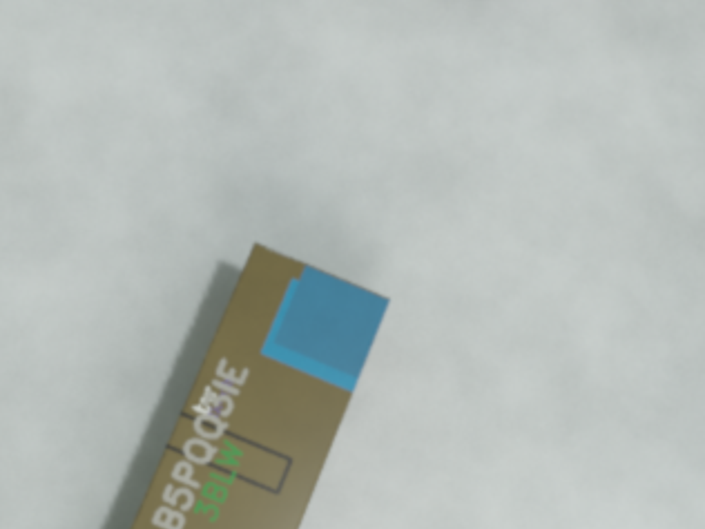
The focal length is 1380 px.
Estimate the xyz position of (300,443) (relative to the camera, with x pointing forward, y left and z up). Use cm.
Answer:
(41.3, 1.6, -5.4)

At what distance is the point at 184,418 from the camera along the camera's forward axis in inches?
16.13

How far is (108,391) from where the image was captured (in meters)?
0.447

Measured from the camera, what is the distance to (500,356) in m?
0.469

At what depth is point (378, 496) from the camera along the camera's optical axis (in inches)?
17.74

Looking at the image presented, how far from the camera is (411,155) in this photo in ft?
1.588

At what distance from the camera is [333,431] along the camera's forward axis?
0.415 metres

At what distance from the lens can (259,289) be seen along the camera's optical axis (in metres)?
0.424

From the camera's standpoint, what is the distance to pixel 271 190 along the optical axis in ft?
1.552

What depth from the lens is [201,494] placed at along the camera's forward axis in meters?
0.405
